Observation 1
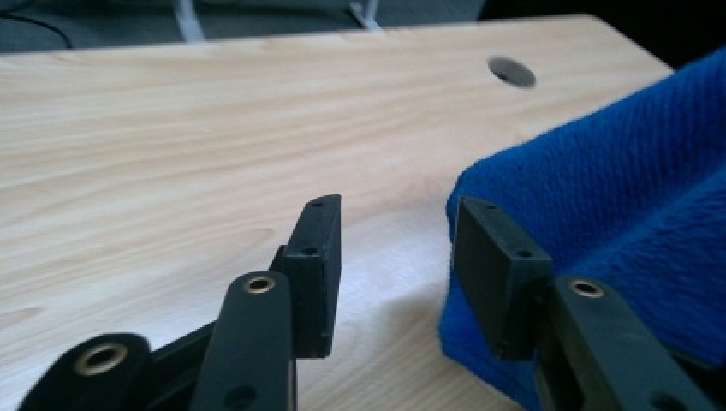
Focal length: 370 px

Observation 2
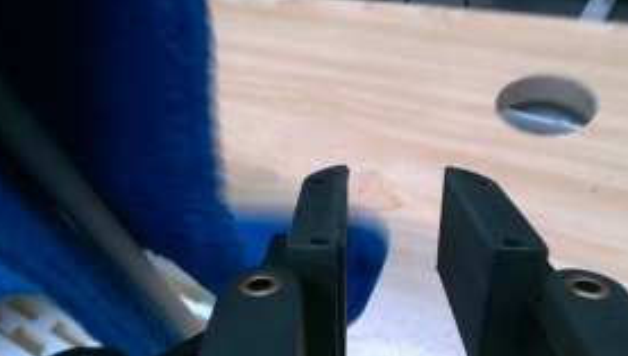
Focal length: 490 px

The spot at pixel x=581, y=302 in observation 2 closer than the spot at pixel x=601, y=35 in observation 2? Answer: yes
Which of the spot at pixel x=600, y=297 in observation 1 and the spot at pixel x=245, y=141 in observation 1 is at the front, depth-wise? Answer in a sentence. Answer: Comparing the spot at pixel x=600, y=297 in observation 1 with the spot at pixel x=245, y=141 in observation 1, the nearer to the camera is the spot at pixel x=600, y=297 in observation 1.
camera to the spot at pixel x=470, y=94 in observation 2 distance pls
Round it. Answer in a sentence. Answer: The spot at pixel x=470, y=94 in observation 2 lies at roughly 11 inches from the camera.
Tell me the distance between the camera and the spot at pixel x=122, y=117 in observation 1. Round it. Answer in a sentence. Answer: The spot at pixel x=122, y=117 in observation 1 appears at a camera distance of 9 inches.
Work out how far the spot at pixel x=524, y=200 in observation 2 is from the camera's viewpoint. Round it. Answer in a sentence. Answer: The spot at pixel x=524, y=200 in observation 2 sits 8 inches from the camera.
